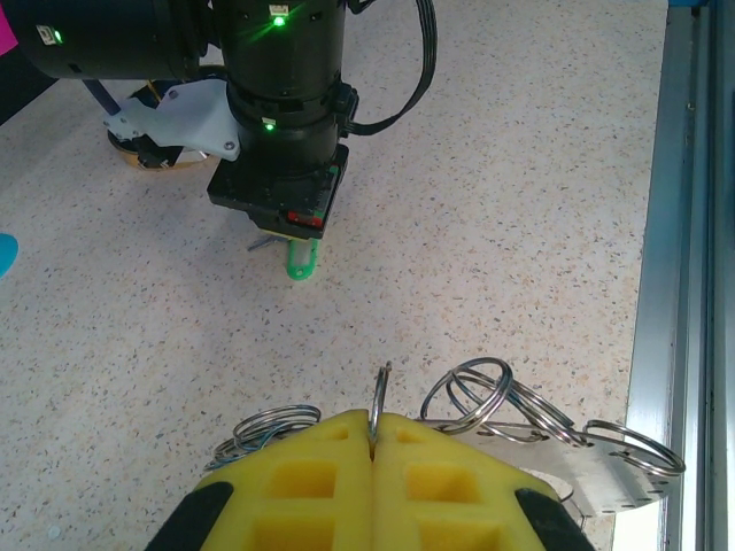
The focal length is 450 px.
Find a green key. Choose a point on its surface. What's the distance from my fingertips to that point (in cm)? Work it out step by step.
Where the fingertips would meet: pixel (373, 439), depth ≈ 9.3 cm
Green key: pixel (300, 262), depth ≈ 33.3 cm
Ahead = object depth − fingertip depth = 33.3 − 9.3 = 24.0 cm
Right of the fingertips ≈ -5.1 cm
Down from the fingertips ≈ -4.4 cm
Total distance = √(ahead² + right² + down²) = √(24.0² + (-5.1)² + (-4.4)²) = 24.9 cm
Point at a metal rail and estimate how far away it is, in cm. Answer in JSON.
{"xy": [688, 230], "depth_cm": 30.9}
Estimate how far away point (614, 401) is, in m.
0.246
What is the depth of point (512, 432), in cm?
10.7
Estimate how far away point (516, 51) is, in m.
0.460
